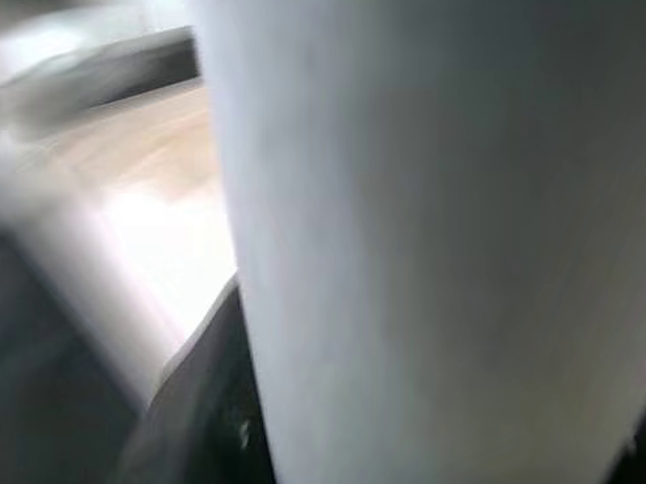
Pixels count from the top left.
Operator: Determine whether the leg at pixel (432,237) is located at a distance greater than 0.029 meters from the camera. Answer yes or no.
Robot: Yes
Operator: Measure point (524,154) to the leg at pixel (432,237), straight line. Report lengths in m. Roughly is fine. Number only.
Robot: 0.01
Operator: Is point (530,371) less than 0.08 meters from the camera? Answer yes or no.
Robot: Yes
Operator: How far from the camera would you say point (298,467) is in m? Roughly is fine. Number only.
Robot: 0.06
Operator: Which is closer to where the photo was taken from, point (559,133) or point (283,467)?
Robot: point (559,133)
